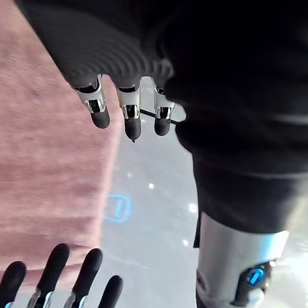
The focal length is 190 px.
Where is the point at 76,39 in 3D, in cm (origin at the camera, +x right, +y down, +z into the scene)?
(-2.7, -4.1, 7.1)

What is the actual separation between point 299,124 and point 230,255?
0.194ft

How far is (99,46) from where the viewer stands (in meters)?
0.073

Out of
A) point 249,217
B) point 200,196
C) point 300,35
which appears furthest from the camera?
point 200,196

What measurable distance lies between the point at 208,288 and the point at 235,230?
0.132ft

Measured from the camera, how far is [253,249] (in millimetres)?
70

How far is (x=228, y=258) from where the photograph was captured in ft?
0.248

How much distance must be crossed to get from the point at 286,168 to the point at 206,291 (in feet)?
0.269

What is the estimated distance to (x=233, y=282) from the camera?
0.080 metres

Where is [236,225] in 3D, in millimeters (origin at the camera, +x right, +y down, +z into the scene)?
(30, 25, 68)

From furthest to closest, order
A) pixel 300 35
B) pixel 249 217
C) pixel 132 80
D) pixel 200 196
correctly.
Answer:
1. pixel 132 80
2. pixel 200 196
3. pixel 249 217
4. pixel 300 35

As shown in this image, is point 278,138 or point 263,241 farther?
point 263,241

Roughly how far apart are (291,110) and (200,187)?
3.4 cm

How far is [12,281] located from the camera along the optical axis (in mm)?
200

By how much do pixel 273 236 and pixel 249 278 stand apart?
0.024m

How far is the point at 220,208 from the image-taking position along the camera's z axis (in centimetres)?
6.2

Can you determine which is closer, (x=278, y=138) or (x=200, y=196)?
(x=278, y=138)

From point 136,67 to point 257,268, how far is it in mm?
92

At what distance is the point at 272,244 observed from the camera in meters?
0.069

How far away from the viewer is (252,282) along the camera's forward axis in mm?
77

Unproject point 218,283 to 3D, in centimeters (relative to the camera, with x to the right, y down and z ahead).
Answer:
(2.8, 5.7, 8.4)

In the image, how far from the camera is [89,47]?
0.075 meters

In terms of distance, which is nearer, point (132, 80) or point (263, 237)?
point (263, 237)
